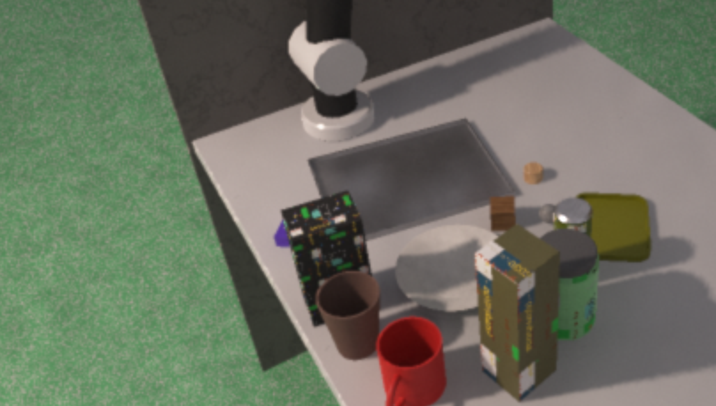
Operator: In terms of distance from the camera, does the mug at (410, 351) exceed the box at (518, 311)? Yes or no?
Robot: yes
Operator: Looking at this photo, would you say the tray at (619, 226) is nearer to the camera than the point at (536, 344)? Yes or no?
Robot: no
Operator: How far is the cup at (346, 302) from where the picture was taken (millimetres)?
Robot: 1128 millimeters
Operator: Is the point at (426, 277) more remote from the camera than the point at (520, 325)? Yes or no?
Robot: yes
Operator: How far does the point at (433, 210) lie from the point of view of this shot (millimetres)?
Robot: 1315 millimeters
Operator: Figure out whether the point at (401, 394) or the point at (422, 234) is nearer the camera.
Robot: the point at (401, 394)
